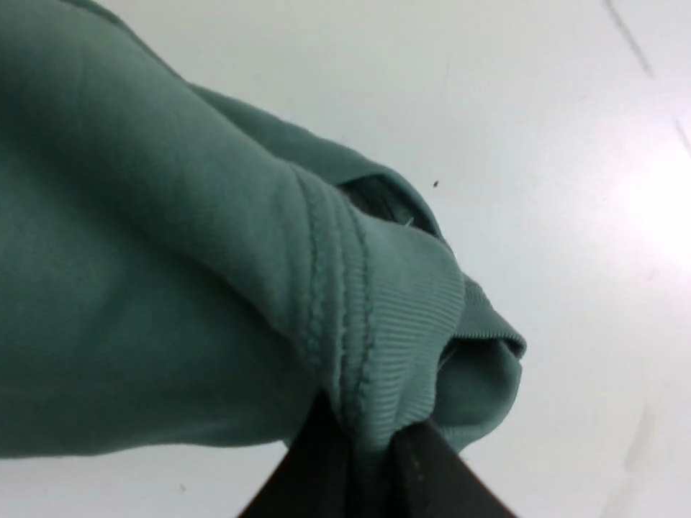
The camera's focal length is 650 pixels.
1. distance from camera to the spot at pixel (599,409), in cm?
That's 23.2 cm.
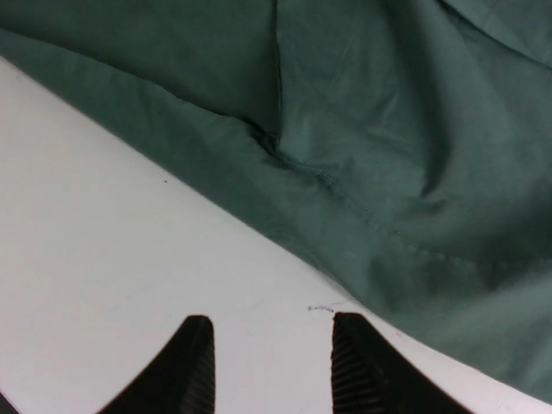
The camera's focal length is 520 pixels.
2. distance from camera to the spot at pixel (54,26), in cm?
That's 35.4 cm.
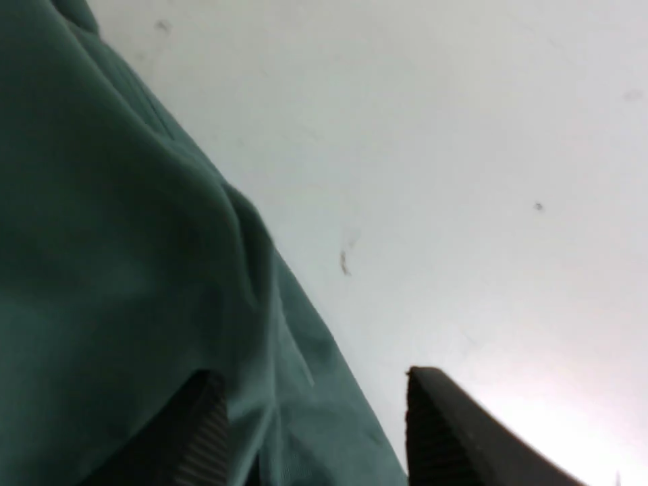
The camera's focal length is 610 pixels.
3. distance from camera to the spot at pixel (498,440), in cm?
That's 8.7 cm.
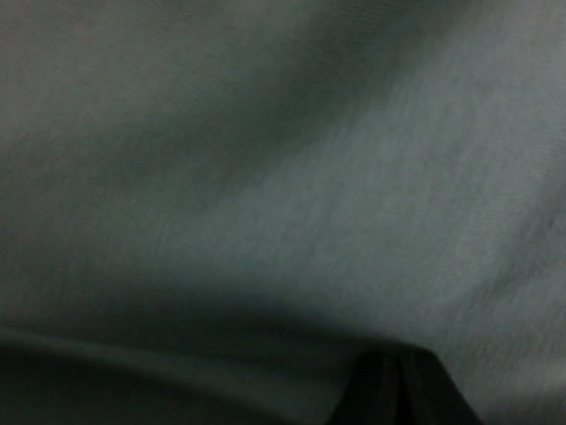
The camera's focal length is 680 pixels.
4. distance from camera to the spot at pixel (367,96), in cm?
That's 10.5 cm.
